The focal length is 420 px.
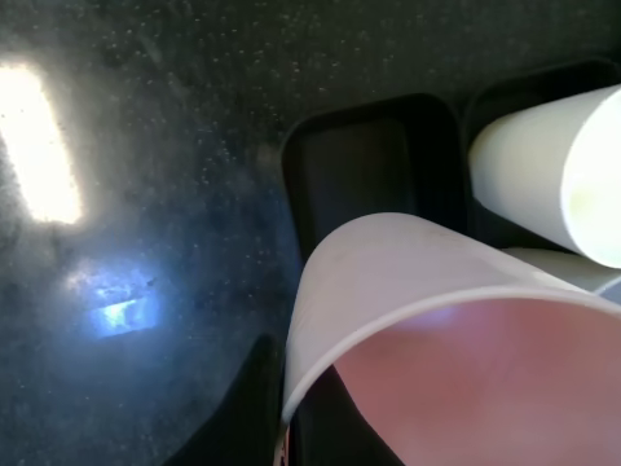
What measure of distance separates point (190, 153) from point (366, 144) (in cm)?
9.7

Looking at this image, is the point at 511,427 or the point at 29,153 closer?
the point at 511,427

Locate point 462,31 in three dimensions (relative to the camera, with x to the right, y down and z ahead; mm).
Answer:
(84, -112, 243)

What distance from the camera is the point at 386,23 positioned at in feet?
0.759

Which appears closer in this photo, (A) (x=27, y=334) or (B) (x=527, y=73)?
(A) (x=27, y=334)

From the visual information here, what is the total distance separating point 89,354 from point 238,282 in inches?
3.57

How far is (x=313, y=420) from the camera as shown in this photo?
64 mm

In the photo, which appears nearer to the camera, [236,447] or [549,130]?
[236,447]

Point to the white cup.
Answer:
(585, 167)

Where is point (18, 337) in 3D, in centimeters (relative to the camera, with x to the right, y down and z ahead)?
(-15.5, 5.5, 20.6)

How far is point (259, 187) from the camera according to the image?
22.8 cm

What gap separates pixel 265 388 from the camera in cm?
7.7

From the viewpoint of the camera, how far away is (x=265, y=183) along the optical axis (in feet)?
0.749

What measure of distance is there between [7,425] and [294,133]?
0.225m

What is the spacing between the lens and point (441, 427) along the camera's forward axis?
13.0 centimetres

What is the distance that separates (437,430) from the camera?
13.0 centimetres

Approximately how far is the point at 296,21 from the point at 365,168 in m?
0.087

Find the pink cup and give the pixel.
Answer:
(481, 350)

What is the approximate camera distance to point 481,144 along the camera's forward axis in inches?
9.06
